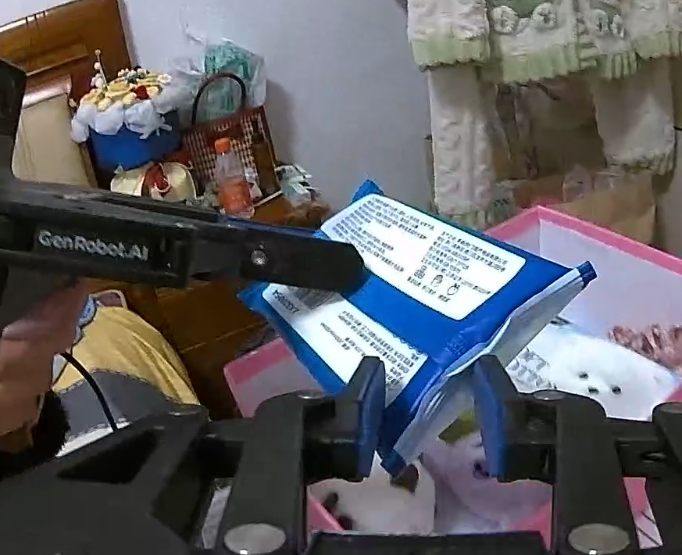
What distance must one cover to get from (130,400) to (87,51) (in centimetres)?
83.6

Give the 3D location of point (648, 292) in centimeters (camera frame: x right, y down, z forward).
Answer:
(22.6, 1.4, 38.7)

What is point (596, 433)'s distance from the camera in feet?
0.27

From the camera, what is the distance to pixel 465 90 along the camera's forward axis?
3.299ft

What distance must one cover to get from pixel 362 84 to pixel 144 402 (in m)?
1.04

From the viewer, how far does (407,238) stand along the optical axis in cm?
21.5

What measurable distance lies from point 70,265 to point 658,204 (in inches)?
56.50

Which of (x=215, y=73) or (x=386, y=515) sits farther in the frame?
(x=215, y=73)

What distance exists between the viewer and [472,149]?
1.06 metres

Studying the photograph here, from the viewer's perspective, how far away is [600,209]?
3.711ft

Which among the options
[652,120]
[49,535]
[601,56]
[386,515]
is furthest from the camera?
[652,120]

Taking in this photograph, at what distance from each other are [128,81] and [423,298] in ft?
3.93

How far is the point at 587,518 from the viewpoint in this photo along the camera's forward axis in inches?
2.31

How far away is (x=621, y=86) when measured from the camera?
110.7cm

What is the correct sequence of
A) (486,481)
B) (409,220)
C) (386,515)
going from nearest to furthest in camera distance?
(409,220) → (386,515) → (486,481)

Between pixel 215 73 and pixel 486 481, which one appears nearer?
pixel 486 481

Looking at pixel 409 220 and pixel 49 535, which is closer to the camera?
pixel 49 535

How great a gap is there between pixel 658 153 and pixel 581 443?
131.4 centimetres

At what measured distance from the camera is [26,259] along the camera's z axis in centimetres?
16.0

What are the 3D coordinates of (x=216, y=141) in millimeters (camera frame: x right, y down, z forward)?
(-276, -291, 1231)

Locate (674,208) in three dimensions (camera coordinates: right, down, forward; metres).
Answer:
(0.810, -0.163, 1.247)

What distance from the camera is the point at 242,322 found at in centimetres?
126.2

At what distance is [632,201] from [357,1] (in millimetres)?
892
